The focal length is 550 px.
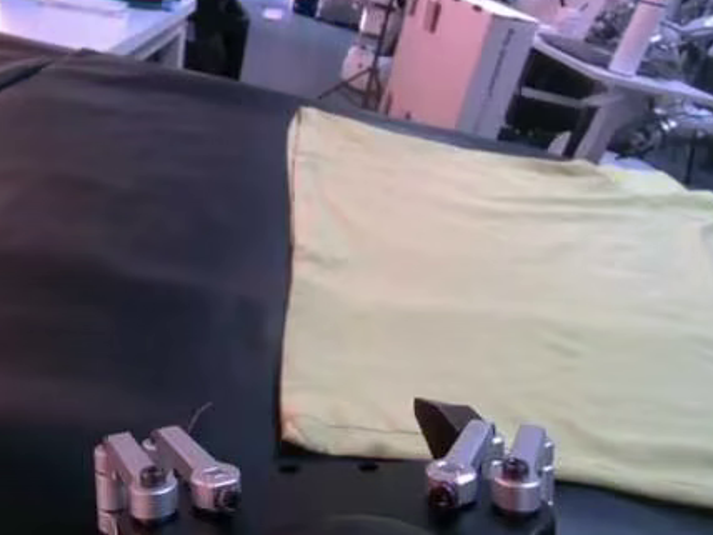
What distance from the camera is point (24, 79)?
0.52 m

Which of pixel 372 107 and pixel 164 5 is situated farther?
pixel 372 107

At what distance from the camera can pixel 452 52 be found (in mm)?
1417

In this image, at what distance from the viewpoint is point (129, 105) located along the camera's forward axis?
528 mm

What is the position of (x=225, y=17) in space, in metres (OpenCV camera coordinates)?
(-0.448, -0.851, 1.848)

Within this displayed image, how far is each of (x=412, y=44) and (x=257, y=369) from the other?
1.65 meters

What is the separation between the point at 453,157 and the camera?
624 millimetres

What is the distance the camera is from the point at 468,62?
4.302ft

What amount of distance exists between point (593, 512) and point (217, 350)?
0.634ft

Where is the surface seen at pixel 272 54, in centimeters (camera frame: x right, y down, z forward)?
(-68.7, -172.1, 442.2)

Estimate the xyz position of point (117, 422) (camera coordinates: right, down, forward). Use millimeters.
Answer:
(-102, 66, 223)

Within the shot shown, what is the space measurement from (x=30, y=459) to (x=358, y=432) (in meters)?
0.14

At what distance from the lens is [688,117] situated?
223.9cm

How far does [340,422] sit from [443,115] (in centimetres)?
127.2

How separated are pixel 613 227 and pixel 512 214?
11.4cm

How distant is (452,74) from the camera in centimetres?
140.4

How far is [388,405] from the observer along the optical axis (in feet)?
0.92

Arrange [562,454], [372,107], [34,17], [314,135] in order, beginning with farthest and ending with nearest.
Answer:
[372,107], [34,17], [314,135], [562,454]

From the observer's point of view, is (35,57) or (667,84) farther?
(667,84)

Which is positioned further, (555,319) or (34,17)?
(34,17)

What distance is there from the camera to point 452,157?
62.3 cm

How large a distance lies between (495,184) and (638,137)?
2048 mm

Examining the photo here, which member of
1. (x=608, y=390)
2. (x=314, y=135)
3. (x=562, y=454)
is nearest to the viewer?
(x=562, y=454)
